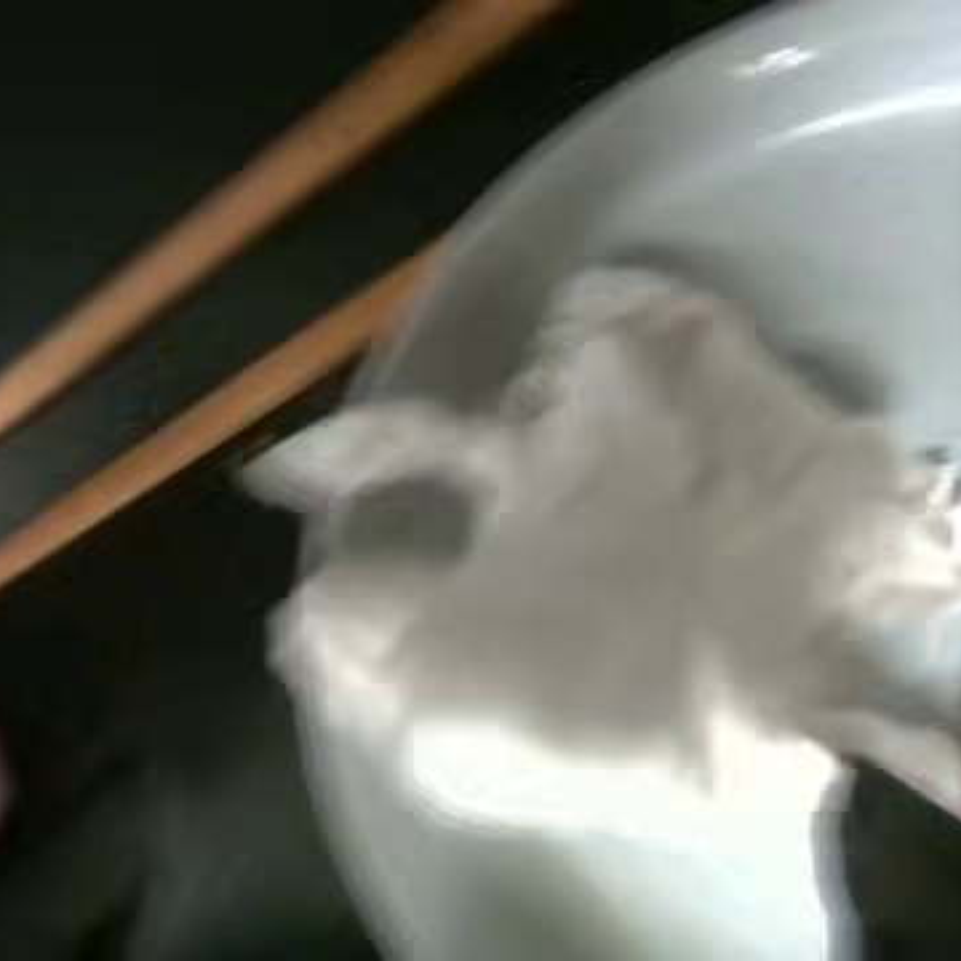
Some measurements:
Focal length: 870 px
The side of the gripper that the napkin near (633, 564) is on is the right.
In the plane normal to the approach direction, the tool must move to align with the plate near (847, 161) by five centimetres right and six centimetres up.
In the gripper's forward direction, the gap from the tips to the napkin near (633, 564) measures five centimetres.
